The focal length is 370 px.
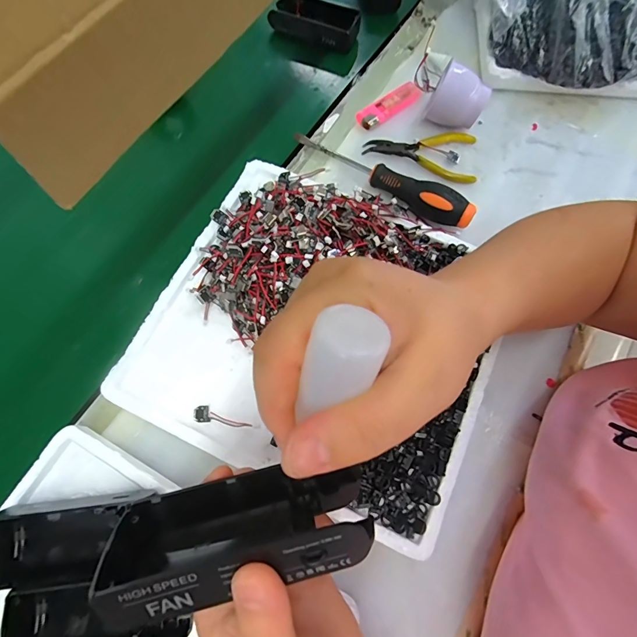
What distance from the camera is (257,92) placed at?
0.481 m

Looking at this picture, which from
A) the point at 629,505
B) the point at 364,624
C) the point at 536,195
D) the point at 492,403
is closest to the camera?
the point at 629,505

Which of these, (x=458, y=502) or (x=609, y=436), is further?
(x=458, y=502)

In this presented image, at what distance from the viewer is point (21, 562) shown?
248mm

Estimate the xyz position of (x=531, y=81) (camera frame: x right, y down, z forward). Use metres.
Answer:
(0.232, -0.259, 0.398)

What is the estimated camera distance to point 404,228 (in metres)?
0.334

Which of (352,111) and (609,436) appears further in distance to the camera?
(352,111)

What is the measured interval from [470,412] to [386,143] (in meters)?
0.275

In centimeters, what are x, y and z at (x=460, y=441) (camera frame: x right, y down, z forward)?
(10.7, 9.3, 27.6)

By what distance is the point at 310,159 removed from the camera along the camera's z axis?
0.388 metres

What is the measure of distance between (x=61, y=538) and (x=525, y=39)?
0.608 metres

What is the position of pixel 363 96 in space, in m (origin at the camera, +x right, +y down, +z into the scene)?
(0.051, -0.252, 0.415)

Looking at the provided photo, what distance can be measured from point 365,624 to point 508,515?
0.433ft

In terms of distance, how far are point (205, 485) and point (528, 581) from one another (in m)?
0.185

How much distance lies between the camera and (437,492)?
0.267m

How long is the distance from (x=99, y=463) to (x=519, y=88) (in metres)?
0.551

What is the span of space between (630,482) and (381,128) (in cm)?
36.3

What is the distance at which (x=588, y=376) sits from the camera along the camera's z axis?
0.284 m

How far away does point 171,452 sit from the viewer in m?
0.292

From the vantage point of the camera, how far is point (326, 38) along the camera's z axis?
0.431m

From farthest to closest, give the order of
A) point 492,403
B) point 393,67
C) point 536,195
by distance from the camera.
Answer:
point 393,67 > point 536,195 > point 492,403

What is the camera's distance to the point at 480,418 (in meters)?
0.305

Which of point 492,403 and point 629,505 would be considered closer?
point 629,505
